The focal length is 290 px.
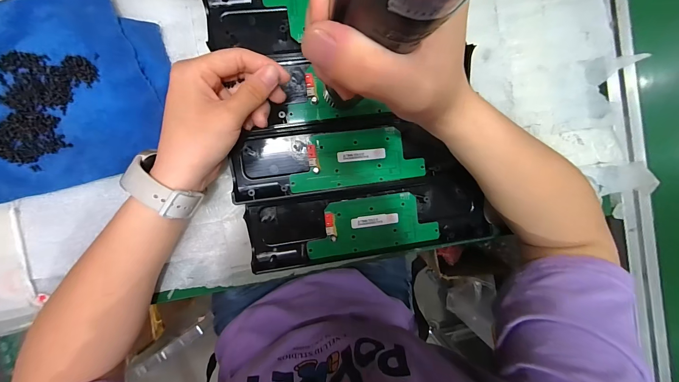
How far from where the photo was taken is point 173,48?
277mm

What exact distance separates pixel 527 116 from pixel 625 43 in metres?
0.166

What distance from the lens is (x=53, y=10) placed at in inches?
10.08

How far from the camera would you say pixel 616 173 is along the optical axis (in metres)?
0.336

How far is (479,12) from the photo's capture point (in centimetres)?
31.2

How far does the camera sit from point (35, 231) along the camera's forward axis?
0.271 meters

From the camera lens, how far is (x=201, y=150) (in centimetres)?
20.8

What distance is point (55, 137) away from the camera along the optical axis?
0.265m

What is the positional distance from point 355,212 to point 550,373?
0.193 metres

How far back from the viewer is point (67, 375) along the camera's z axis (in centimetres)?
23.0

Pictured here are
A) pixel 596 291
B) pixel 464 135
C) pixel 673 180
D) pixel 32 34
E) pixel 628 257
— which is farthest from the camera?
pixel 673 180

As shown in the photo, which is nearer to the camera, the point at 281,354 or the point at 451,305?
the point at 281,354

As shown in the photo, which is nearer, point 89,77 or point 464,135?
point 464,135

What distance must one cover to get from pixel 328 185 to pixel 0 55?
31.1cm

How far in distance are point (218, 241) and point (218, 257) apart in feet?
0.056

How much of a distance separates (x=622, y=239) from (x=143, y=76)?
1.826 feet

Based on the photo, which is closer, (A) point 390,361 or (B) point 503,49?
(A) point 390,361

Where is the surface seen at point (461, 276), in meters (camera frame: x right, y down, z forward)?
(0.434, 0.305, 1.029)

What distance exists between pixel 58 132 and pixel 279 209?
0.211 metres

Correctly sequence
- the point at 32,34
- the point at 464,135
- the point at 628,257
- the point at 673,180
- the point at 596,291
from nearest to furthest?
the point at 464,135, the point at 596,291, the point at 32,34, the point at 628,257, the point at 673,180

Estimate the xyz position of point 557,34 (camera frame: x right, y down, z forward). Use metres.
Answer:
(0.240, -0.173, 0.319)

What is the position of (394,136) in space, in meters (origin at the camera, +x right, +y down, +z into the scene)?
(0.056, -0.055, 0.295)

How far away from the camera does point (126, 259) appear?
0.223 m
